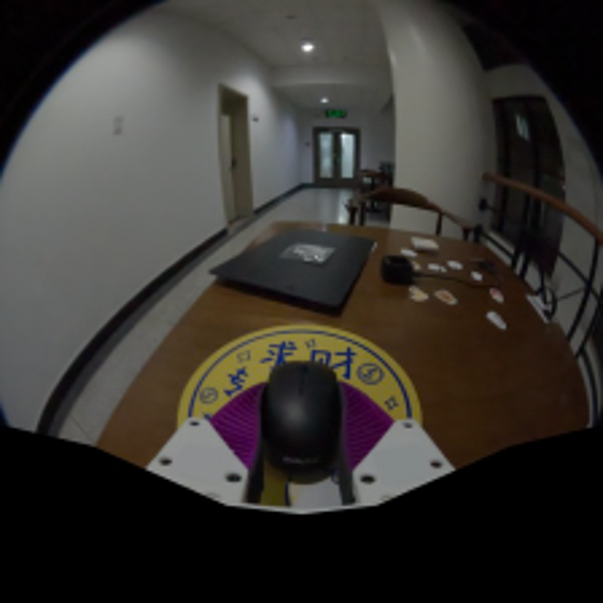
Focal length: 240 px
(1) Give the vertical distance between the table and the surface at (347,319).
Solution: Its height is 0 millimetres.
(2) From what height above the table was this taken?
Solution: It's 185 millimetres up.
